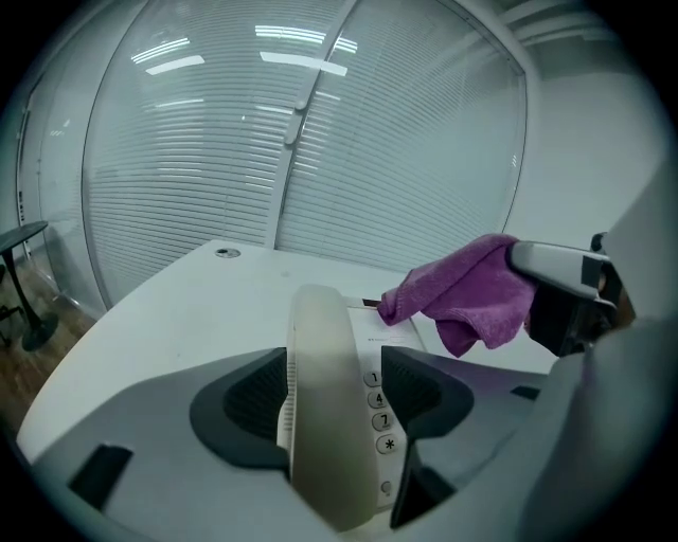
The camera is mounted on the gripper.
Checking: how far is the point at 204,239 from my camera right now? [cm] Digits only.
44.2
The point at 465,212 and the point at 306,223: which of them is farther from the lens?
point at 465,212
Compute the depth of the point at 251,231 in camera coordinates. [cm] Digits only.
46.6
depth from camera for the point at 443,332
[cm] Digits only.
12.0
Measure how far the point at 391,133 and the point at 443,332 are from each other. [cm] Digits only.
58.6
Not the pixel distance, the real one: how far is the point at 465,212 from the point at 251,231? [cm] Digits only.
85.4
